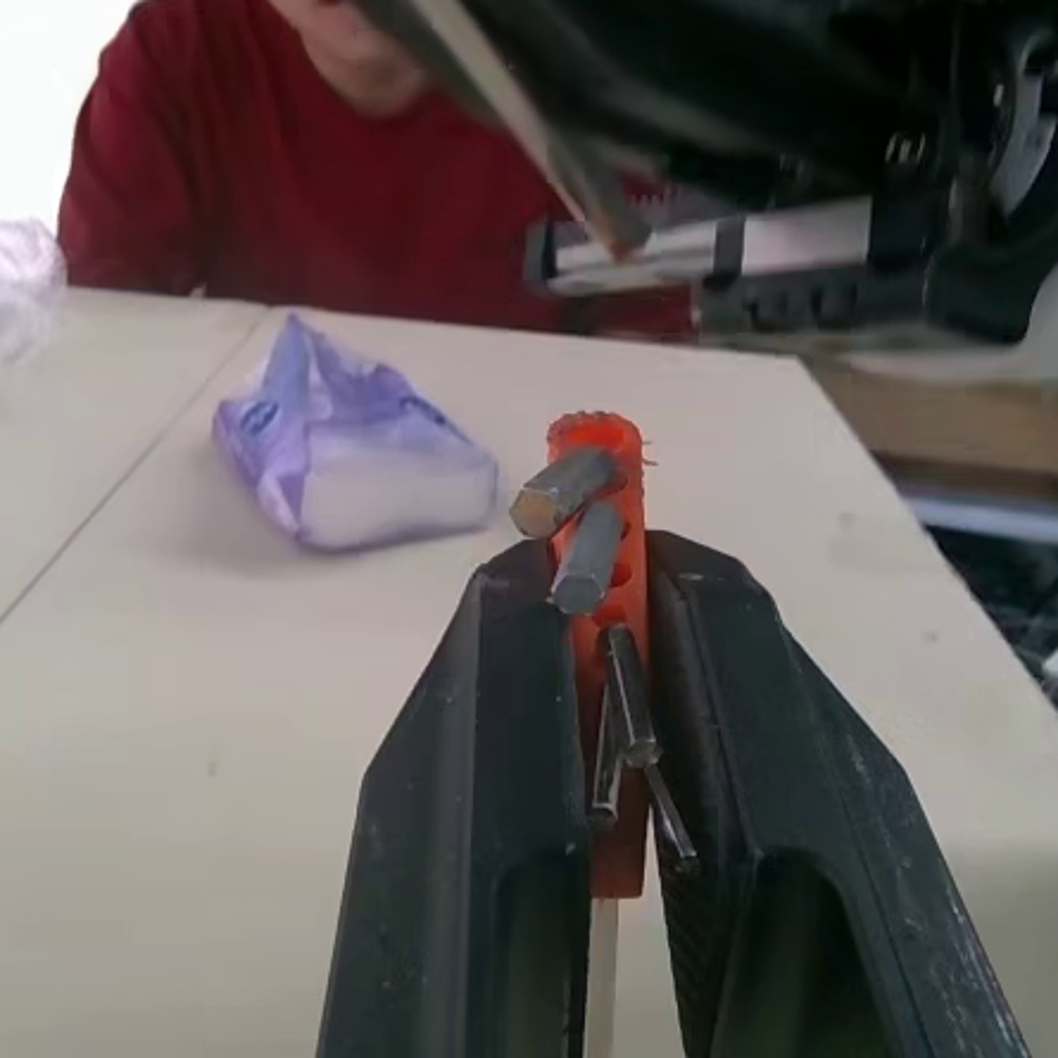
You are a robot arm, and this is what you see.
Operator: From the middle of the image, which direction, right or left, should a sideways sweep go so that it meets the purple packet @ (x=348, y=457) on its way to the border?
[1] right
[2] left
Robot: 2
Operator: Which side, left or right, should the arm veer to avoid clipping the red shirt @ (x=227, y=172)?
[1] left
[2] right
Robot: 2
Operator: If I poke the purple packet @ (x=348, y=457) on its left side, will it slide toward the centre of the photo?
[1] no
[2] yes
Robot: 2
